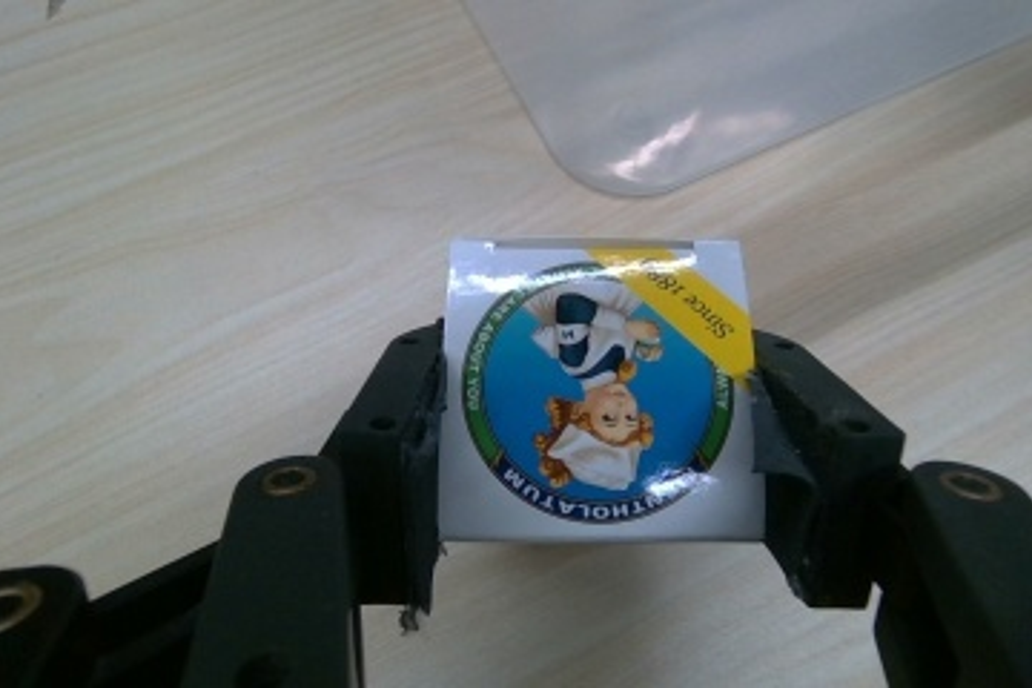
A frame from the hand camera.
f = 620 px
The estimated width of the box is 3.8 cm.
